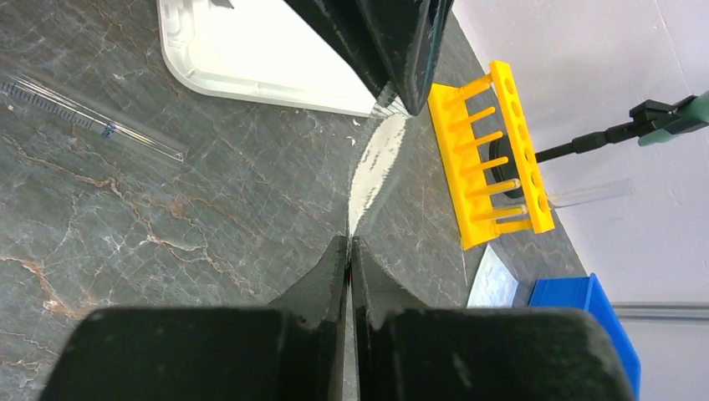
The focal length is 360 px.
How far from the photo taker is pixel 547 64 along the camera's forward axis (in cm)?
60.6

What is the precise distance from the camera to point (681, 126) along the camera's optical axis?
44.8 centimetres

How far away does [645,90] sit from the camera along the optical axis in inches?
21.64

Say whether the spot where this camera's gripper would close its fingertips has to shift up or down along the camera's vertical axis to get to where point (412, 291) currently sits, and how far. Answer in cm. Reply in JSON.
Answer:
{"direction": "down", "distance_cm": 8.4}

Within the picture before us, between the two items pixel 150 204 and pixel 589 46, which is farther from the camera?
pixel 589 46

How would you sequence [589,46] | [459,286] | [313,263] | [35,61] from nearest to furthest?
[35,61], [313,263], [459,286], [589,46]

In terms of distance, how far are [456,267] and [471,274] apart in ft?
0.11

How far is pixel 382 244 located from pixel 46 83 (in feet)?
1.01

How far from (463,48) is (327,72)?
1.096 ft

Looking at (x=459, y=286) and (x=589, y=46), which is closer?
(x=459, y=286)

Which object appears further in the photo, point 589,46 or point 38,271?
point 589,46

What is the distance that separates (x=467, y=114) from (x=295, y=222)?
34.4 centimetres

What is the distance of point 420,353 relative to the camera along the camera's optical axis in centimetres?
3.1

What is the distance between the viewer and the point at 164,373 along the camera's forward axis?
0.03 metres

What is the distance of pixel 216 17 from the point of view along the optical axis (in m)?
0.32

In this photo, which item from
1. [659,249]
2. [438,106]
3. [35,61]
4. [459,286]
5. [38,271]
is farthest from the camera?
[659,249]

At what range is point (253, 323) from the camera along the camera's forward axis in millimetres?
33

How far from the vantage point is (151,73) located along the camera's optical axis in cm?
28.0

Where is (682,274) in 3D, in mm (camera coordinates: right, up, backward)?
(606, -134, -658)

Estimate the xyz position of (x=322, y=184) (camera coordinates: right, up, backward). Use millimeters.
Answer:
(-30, 17, -361)

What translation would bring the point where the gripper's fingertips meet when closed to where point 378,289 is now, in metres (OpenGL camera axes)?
(0.008, -0.005, 0.061)

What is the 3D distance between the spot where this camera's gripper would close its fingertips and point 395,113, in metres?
0.06

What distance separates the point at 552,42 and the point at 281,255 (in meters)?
0.56

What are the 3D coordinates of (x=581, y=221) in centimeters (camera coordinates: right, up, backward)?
(45.6, -4.0, -71.5)

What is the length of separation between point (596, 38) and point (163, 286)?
665mm

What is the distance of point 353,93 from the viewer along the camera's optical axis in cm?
40.5

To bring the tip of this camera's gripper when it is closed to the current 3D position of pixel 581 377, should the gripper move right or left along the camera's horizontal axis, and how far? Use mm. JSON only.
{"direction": "right", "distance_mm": 21}
